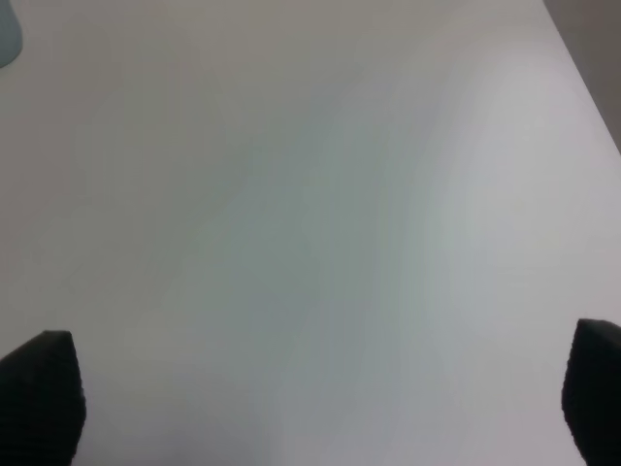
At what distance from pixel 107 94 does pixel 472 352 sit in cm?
36.9

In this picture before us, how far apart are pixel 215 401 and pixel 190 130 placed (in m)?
0.24

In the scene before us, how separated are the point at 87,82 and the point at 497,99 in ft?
1.18

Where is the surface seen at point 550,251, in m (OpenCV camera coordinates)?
(0.169, 0.011, 0.410)

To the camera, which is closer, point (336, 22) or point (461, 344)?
point (461, 344)

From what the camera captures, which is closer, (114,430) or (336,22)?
(114,430)

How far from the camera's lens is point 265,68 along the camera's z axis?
539 millimetres

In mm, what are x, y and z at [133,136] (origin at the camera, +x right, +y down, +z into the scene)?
(-144, -83, 484)

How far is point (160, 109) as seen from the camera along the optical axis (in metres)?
0.50

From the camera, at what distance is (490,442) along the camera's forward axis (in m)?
0.33

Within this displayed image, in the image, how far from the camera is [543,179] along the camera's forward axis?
45.2cm

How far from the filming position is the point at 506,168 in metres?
0.46

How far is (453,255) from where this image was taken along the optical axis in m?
0.41

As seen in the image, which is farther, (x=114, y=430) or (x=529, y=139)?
(x=529, y=139)

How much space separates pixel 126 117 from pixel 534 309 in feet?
1.16

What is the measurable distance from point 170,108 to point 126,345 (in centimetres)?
22.3

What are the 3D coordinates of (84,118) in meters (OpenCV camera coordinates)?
(-0.187, -0.099, 0.494)

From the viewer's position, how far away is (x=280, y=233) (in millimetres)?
424

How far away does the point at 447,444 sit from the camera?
331 millimetres

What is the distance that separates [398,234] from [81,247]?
0.741 feet

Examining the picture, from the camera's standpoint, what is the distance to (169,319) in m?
0.38
